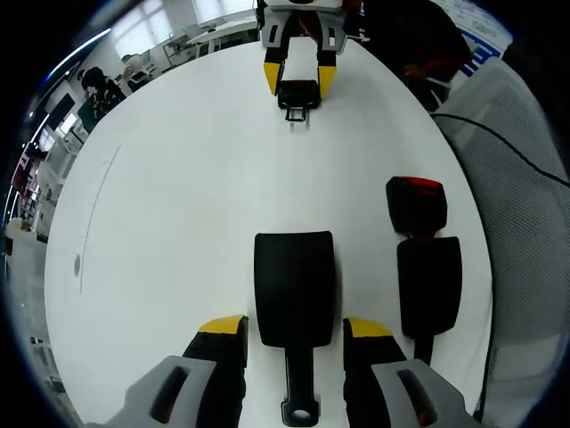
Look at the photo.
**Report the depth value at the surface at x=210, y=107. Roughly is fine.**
About 23 centimeters.

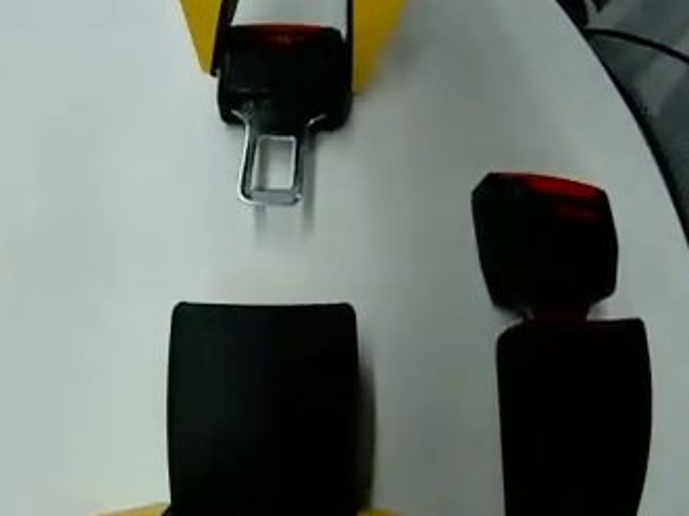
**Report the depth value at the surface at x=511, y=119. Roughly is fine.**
About 21 centimeters.

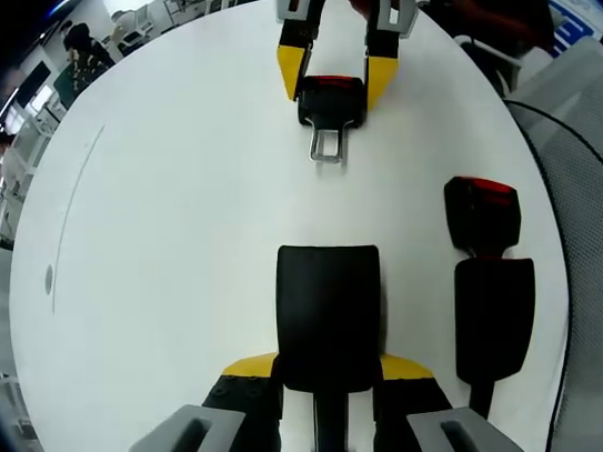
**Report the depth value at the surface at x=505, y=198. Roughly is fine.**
About 11 centimeters.

